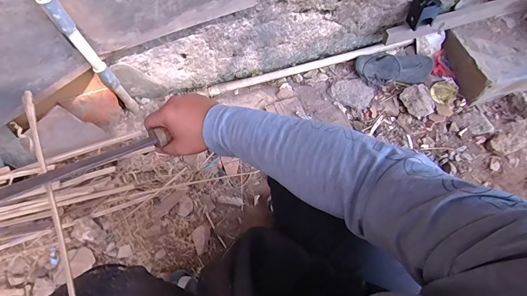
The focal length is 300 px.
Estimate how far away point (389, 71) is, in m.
0.950
